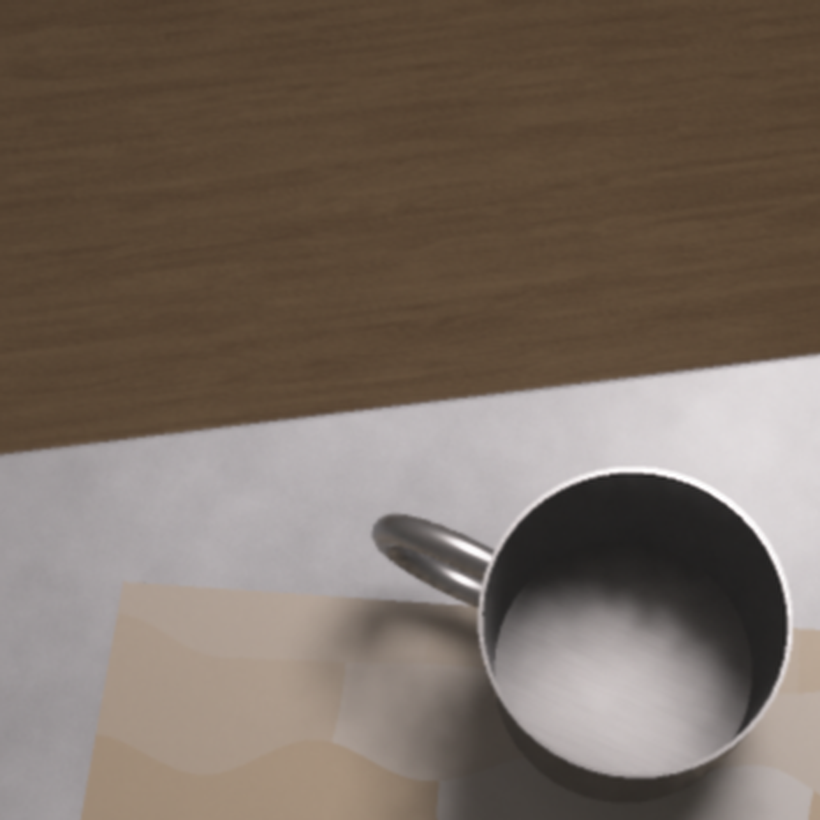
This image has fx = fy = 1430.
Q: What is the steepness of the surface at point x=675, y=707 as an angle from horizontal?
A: About 0°
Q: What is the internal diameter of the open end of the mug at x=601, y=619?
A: About 0.086 metres
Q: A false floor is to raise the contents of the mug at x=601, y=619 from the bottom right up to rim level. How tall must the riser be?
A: About 0.074 metres
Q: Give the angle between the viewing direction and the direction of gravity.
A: About 22°
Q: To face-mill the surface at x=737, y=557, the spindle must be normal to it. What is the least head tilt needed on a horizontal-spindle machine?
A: About 0°
